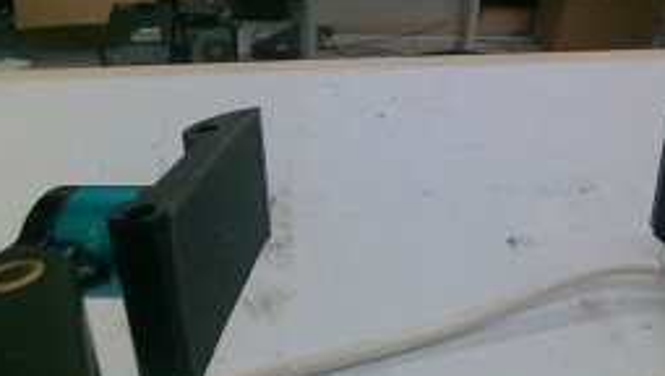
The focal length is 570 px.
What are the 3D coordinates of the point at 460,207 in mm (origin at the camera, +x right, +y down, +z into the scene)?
(71, 11, 310)

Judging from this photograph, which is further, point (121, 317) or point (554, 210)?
point (554, 210)

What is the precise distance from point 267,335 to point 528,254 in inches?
5.15

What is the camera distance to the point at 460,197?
31.8 cm

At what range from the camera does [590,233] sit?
0.29 m

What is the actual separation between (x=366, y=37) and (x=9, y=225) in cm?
230.7

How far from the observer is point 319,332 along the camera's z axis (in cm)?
23.6

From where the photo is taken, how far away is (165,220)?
0.234 ft

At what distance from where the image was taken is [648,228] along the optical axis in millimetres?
293

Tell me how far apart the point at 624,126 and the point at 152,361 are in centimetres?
41.1

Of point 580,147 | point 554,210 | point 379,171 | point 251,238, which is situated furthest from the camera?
point 580,147

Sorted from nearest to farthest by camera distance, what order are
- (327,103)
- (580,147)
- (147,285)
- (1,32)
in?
1. (147,285)
2. (580,147)
3. (327,103)
4. (1,32)

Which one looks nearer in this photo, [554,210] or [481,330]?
[481,330]

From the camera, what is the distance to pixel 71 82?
44.3 centimetres

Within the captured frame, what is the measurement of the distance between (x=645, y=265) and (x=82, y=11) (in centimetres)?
237.4

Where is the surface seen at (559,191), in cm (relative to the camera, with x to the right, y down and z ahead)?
(13.5, 0.3, 32.4)

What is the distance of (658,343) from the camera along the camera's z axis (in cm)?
22.6

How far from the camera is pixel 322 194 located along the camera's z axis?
319 millimetres

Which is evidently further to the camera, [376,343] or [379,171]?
[379,171]

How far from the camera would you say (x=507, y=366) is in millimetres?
218

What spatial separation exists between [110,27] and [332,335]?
5.053 ft

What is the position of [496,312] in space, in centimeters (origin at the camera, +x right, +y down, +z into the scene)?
(7.0, 5.2, 23.7)

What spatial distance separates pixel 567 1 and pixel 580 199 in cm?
247.4
